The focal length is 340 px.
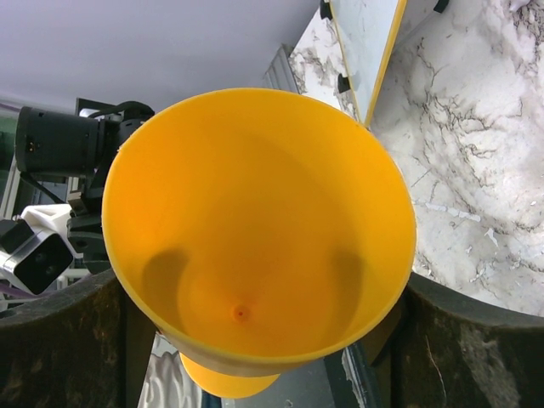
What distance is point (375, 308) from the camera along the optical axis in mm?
92

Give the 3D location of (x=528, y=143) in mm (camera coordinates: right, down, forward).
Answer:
(222, -54, 288)

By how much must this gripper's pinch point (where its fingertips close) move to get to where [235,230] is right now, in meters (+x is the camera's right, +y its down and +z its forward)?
(-0.010, -0.007, -0.003)

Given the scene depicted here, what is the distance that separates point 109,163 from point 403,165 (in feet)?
1.060

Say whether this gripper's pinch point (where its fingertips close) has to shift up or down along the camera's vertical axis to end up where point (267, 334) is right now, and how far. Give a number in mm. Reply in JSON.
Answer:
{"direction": "down", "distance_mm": 36}

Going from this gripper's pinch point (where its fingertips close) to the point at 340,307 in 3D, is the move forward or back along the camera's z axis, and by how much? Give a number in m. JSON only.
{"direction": "back", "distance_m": 0.027}

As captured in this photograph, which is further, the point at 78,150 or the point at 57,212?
the point at 78,150

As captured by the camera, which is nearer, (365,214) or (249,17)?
(365,214)

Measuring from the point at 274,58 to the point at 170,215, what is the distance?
68.2cm

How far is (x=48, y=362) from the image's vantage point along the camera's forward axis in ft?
0.221

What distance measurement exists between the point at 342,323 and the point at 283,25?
2.206ft

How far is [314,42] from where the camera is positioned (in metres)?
0.593

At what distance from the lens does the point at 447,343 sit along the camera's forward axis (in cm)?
6.1

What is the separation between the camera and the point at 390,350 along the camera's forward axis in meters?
0.092

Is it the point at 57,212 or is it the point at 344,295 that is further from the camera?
the point at 57,212

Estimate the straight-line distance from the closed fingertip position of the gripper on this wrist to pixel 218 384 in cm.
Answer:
10.3

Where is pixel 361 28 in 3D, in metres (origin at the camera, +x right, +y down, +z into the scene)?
(0.099, -0.199, 0.372)

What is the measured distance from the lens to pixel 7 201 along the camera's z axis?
182.2cm

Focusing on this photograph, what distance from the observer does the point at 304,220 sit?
0.459ft

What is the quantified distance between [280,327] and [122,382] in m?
0.064

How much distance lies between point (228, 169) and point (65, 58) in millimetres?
698

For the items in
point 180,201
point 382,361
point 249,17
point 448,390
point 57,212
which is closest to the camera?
point 448,390

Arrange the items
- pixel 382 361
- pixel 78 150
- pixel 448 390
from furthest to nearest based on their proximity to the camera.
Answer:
1. pixel 78 150
2. pixel 382 361
3. pixel 448 390

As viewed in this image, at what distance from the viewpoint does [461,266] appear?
331 mm

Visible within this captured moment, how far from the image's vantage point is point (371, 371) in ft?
0.363

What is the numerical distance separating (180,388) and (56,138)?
3.154ft

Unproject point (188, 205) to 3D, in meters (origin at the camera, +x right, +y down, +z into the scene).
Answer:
(-0.032, 0.000, 0.125)
